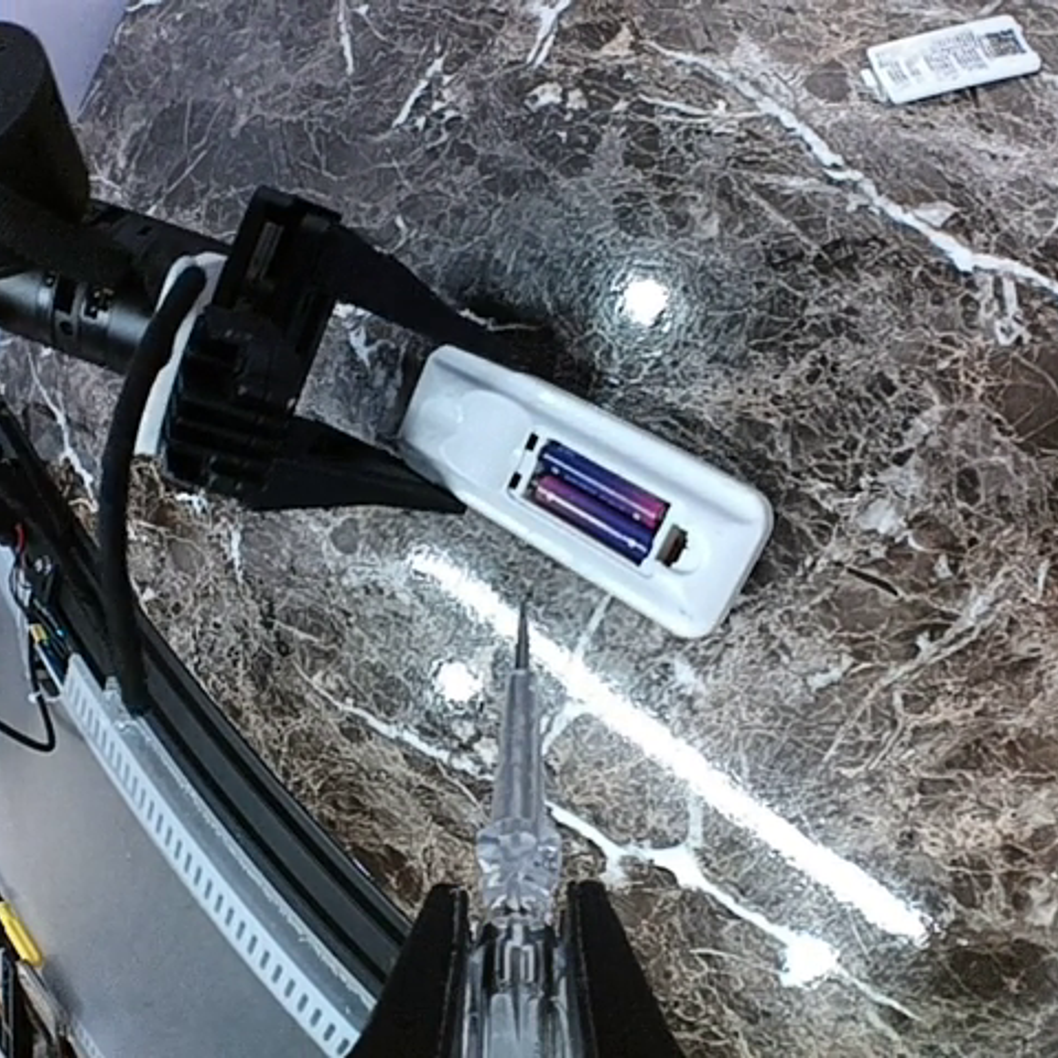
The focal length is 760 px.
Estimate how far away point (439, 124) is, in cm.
29.3
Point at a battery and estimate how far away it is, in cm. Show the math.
Pixel: (552, 494)
Endpoints: (532, 482), (650, 550)
Size in the image = √((650 - 532)² + (550 - 482)²) = 136 px
Physical size ≈ 4.4 cm
Depth = focal length · physical size / size in the image = 760 · 4.4 / 136 = 24.6 cm
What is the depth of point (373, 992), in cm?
31.4
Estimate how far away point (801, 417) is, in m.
0.22
